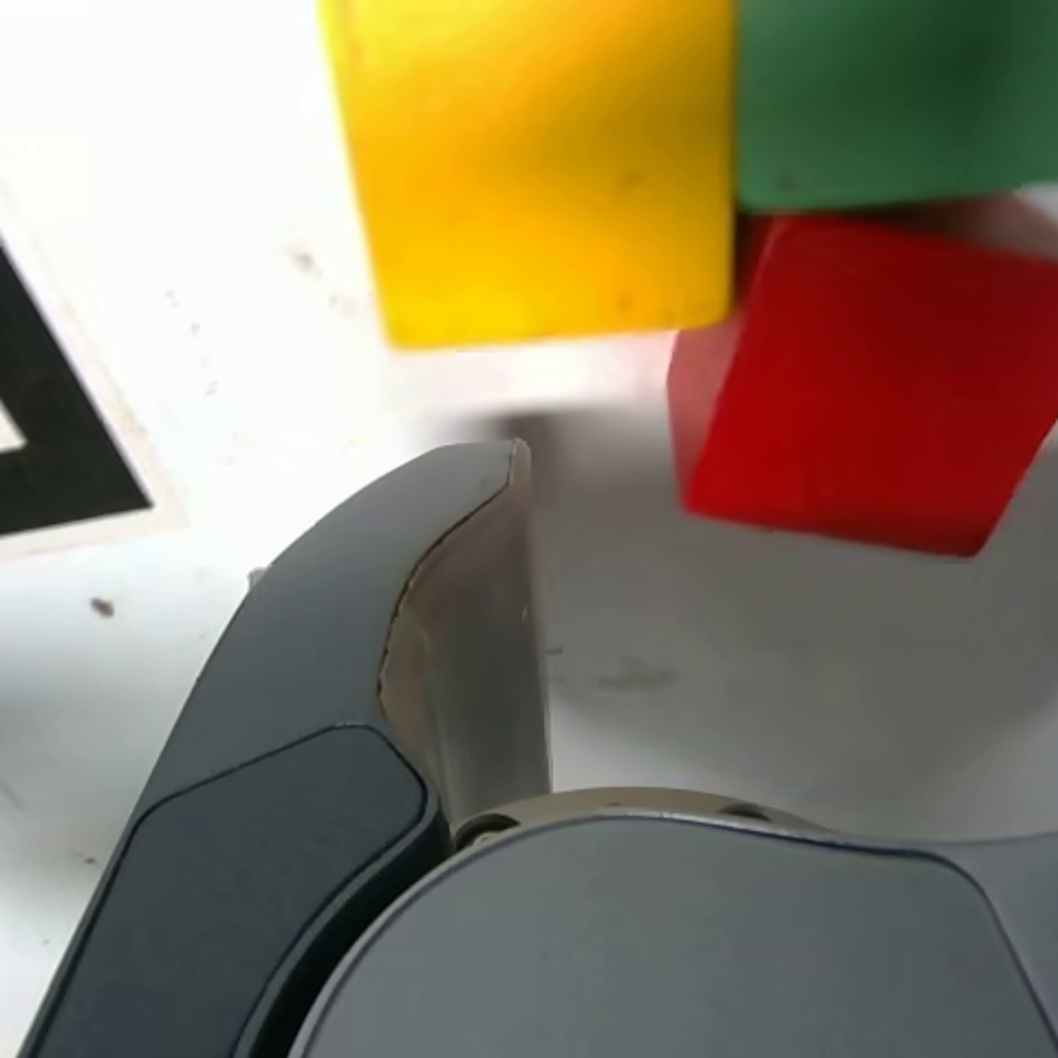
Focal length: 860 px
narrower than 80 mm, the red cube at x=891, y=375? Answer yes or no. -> yes
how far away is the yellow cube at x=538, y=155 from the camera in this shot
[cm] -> Somewhere near 8.8 cm.
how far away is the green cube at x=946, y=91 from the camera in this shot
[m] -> Roughly 0.081 m.
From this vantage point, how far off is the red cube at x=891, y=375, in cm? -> The depth is 9.7 cm.
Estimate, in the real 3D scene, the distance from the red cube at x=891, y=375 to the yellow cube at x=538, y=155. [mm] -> Straight line: 46 mm.
